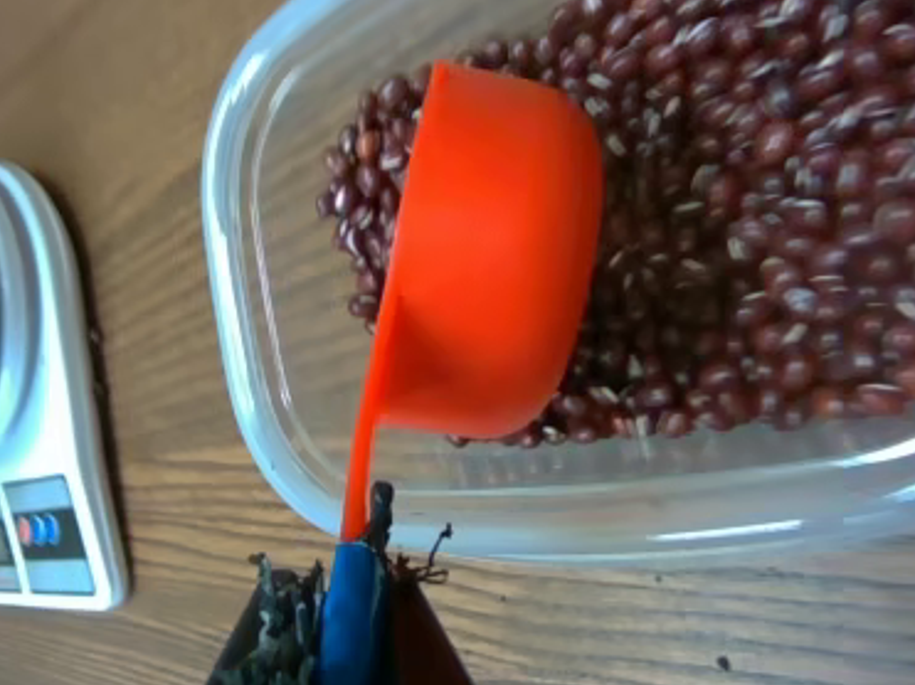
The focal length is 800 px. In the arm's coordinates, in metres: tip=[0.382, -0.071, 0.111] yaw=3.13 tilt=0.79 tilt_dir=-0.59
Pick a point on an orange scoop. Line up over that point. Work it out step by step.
Orange scoop: at (499, 215)
Where the gripper would land: (575, 519)
Gap right in the picture ≈ -0.001 m
Gap up in the picture ≈ 0.050 m
Picture right, in the arm's axes = (cos(yaw), sin(yaw)) = (cos(3.13), sin(3.13)) = (-1.000, 0.012)
Picture up, in the arm's axes = (-sin(yaw), cos(yaw)) = (-0.012, -1.000)
Move = gap right × picture right + gap up × picture up = -0.001 × (-1.000, 0.012) + 0.050 × (-0.012, -1.000) = (0.000, -0.050) m
Target = tip + move = (0.382, -0.071) + (0.000, -0.050) = (0.382, -0.121) m
Length of the move = √(0.000² + (-0.050)²) = 0.050 m
Lined up before the move (within 0.02 m)? 0.050 ≥ 0.02, so no
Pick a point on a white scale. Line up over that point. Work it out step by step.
White scale: at (28, 496)
Where the gripper would land: (575, 519)
Gap right in the picture ≈ -0.299 m
Gap up in the picture ≈ -0.055 m, after correcting for the viewing angle (in raw pixels, the point is above the landing spot)
Picture right, in the arm's axes = (cos(yaw), sin(yaw)) = (cos(3.13), sin(3.13)) = (-1.000, 0.012)
Picture up, in the arm's axes = (-sin(yaw), cos(yaw)) = (-0.012, -1.000)
Move = gap right × picture right + gap up × picture up = -0.299 × (-1.000, 0.012) + (-0.055) × (-0.012, -1.000) = (0.300, 0.051) m
Target = tip + move = (0.382, -0.071) + (0.300, 0.051) = (0.682, -0.020) m
Length of the move = √(0.300² + 0.051²) = 0.304 m
Lined up before the move (within 0.02 m)? 0.304 ≥ 0.02, so no
